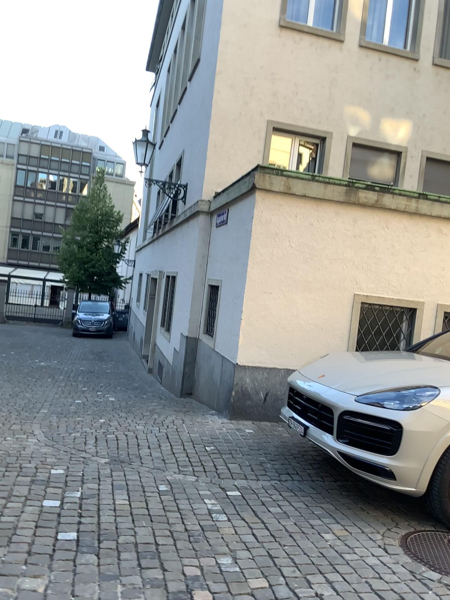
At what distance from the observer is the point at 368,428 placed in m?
3.66

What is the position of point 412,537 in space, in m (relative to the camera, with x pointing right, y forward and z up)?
(1.28, 3.38, -1.65)

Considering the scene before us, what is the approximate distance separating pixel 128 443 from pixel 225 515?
70.8 inches

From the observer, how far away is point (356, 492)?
4160 millimetres

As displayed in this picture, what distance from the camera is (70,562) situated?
264 centimetres

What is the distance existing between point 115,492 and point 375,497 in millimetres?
2078

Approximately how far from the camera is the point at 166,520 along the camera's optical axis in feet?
10.8

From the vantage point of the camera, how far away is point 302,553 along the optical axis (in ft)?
9.86

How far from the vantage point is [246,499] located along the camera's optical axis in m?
3.81

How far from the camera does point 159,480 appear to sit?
4.03 m

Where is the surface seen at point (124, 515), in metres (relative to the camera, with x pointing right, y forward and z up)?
(-0.66, 3.31, -1.47)

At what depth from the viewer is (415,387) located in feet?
12.5

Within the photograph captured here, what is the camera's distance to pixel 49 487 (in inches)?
144

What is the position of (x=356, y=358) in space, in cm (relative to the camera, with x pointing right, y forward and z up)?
(123, 464, -61)
